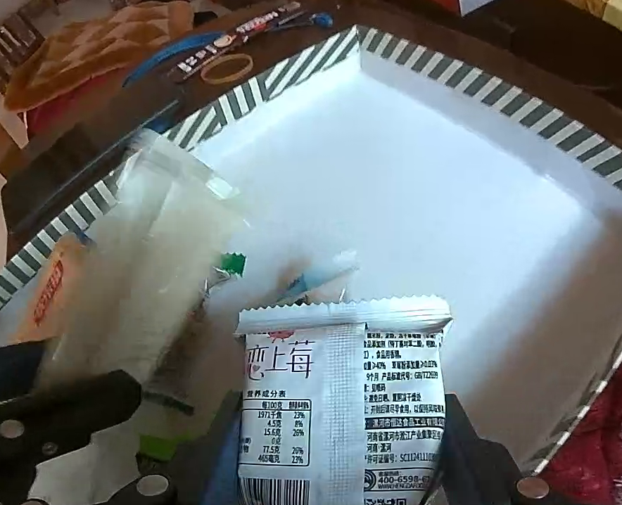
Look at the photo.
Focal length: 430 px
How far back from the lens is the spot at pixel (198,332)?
18.6 centimeters

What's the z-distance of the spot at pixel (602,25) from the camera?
33.7 centimeters

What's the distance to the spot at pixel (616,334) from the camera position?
13.7 centimeters

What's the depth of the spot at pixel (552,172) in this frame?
19.5 centimeters

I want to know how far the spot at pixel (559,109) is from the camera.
23.4 centimeters

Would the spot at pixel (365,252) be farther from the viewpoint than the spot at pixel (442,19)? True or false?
false

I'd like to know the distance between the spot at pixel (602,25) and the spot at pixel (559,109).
23.9 centimeters

